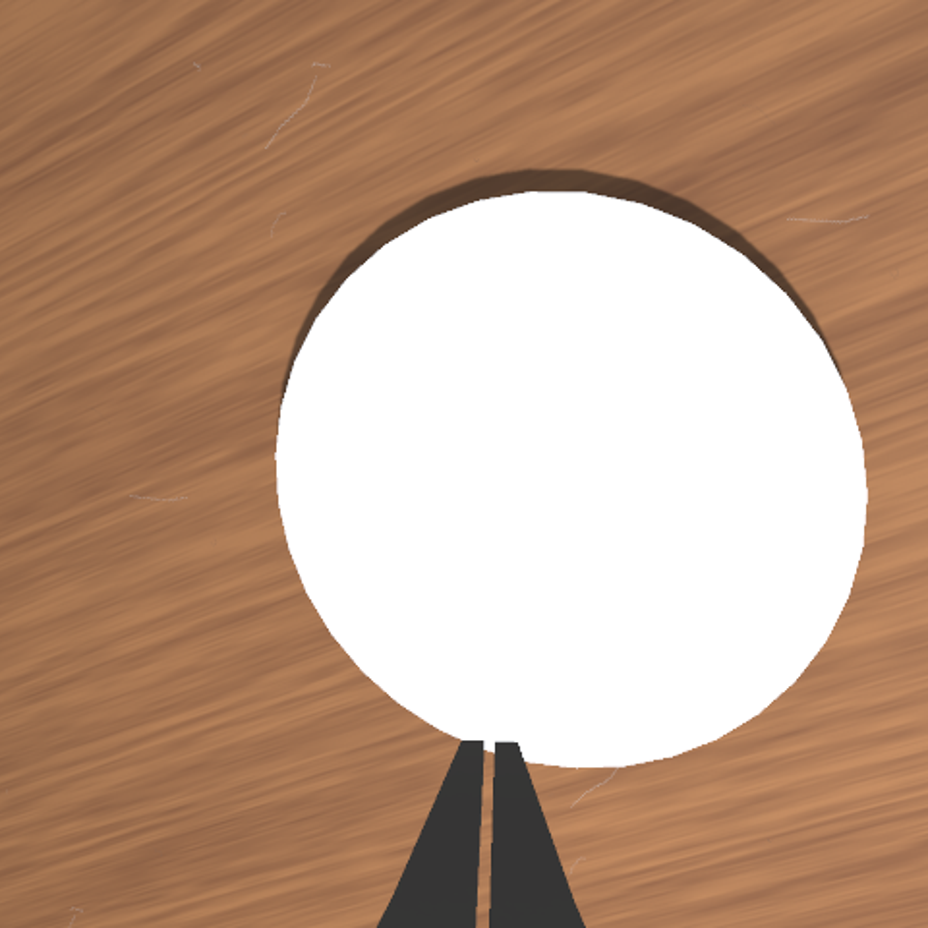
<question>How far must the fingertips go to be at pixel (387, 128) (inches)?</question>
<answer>Around 10.9 inches</answer>
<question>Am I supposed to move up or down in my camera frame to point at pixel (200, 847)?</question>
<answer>Down</answer>
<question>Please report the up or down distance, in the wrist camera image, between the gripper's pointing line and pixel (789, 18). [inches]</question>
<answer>Up 4.7 inches</answer>
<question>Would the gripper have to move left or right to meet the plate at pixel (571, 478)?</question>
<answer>Right</answer>
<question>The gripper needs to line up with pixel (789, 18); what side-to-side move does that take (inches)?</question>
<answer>Right 3.2 inches</answer>
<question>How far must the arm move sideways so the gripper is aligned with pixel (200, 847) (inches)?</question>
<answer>Left 4.7 inches</answer>
